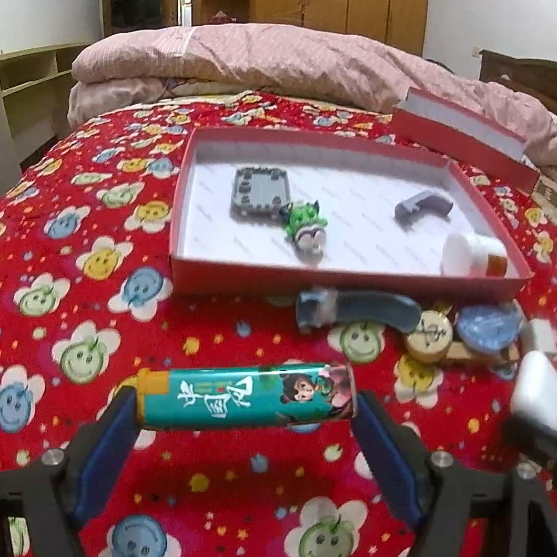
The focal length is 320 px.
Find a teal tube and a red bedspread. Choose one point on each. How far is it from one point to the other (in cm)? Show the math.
Teal tube: at (285, 394), depth ≈ 11.0 cm
Red bedspread: at (40, 330), depth ≈ 17.2 cm
Difference across the image ≈ 14.3 cm
Depth difference = 17.2 − 11.0 = 6.2 cm
Total distance = √(difference across the image² + depth difference²) = √(14.3² + 6.2²) = 15.6 cm
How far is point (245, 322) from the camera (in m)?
0.188
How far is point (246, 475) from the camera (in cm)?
13.9
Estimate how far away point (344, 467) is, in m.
0.140
